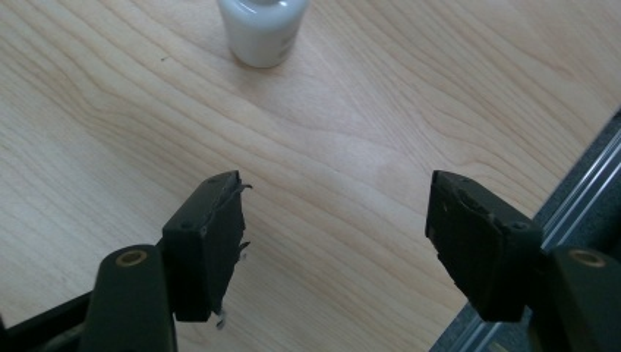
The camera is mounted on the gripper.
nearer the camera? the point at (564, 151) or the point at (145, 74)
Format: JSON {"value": "point at (145, 74)"}
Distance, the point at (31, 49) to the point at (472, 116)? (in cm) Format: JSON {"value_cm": 20.8}
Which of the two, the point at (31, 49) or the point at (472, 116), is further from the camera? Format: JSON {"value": "point at (472, 116)"}
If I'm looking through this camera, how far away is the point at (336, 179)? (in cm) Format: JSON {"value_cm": 15.7}
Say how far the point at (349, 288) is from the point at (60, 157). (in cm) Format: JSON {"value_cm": 14.6}
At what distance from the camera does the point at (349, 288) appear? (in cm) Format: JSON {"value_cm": 16.1}
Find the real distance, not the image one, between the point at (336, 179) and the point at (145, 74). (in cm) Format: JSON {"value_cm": 10.0}
